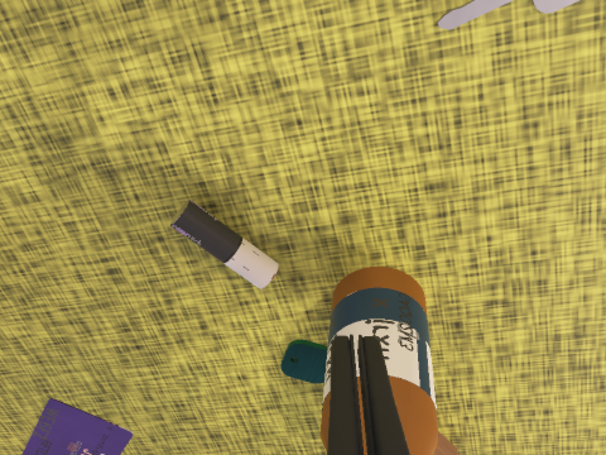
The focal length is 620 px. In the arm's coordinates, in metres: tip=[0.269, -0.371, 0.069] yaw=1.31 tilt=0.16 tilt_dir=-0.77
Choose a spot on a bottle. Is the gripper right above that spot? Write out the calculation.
Bottle: at (404, 345)
Where the gripper would land: (365, 87)
Offset right in the picture ≈ 0.023 m
Offset up in the picture ≈ -0.087 m
Picture right, in the arm's axes = (cos(yaw), sin(yaw)) = (cos(1.31), sin(1.31)) = (0.258, 0.966)
Picture up, in the arm's axes = (-sin(yaw), cos(yaw)) = (-0.966, 0.258)
Move = offset right × picture right + offset up × picture up = 0.023 × (0.258, 0.966) + (-0.087) × (-0.966, 0.258) = (0.090, 0.000) m
Goal = tip + move = (0.269, -0.371) + (0.090, 0.000) = (0.359, -0.371) m
Distance to move = √(0.090² + 0.000²) = 0.090 m
Lined up (within 0.02 m)? 0.090 ≥ 0.02, so no
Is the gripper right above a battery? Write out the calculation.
Battery: at (225, 244)
Where the gripper would land: (365, 87)
Offset right in the picture ≈ -0.055 m
Offset up in the picture ≈ -0.070 m
Picture right, in the arm's axes = (cos(yaw), sin(yaw)) = (cos(1.31), sin(1.31)) = (0.258, 0.966)
Picture up, in the arm's axes = (-sin(yaw), cos(yaw)) = (-0.966, 0.258)
Move = offset right × picture right + offset up × picture up = -0.055 × (0.258, 0.966) + (-0.070) × (-0.966, 0.258) = (0.053, -0.071) m
Goal = tip + move = (0.269, -0.371) + (0.053, -0.071) = (0.322, -0.442) m
Distance to move = √(0.053² + (-0.071)²) = 0.089 m
Lined up (within 0.02 m)? 0.089 ≥ 0.02, so no
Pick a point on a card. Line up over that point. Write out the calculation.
Card: at (75, 432)
Where the gripper would land: (365, 87)
Offset right in the picture ≈ -0.160 m
Offset up in the picture ≈ -0.232 m
Picture right, in the arm's axes = (cos(yaw), sin(yaw)) = (cos(1.31), sin(1.31)) = (0.258, 0.966)
Picture up, in the arm's axes = (-sin(yaw), cos(yaw)) = (-0.966, 0.258)
Move = offset right × picture right + offset up × picture up = -0.160 × (0.258, 0.966) + (-0.232) × (-0.966, 0.258) = (0.183, -0.214) m
Goal = tip + move = (0.269, -0.371) + (0.183, -0.214) = (0.452, -0.585) m
Distance to move = √(0.183² + (-0.214)²) = 0.282 m
Lined up before moving (within 0.02 m)? 0.282 ≥ 0.02, so no
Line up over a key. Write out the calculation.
Key: at (306, 360)
Where the gripper would land: (365, 87)
Offset right in the picture ≈ -0.019 m
Offset up in the picture ≈ -0.148 m
Picture right, in the arm's axes = (cos(yaw), sin(yaw)) = (cos(1.31), sin(1.31)) = (0.258, 0.966)
Picture up, in the arm's axes = (-sin(yaw), cos(yaw)) = (-0.966, 0.258)
Move = offset right × picture right + offset up × picture up = -0.019 × (0.258, 0.966) + (-0.148) × (-0.966, 0.258) = (0.138, -0.057) m
Goal = tip + move = (0.269, -0.371) + (0.138, -0.057) = (0.407, -0.428) m
Distance to move = √(0.138² + (-0.057)²) = 0.149 m
Lined up before moving (within 0.02 m)? 0.149 ≥ 0.02, so no
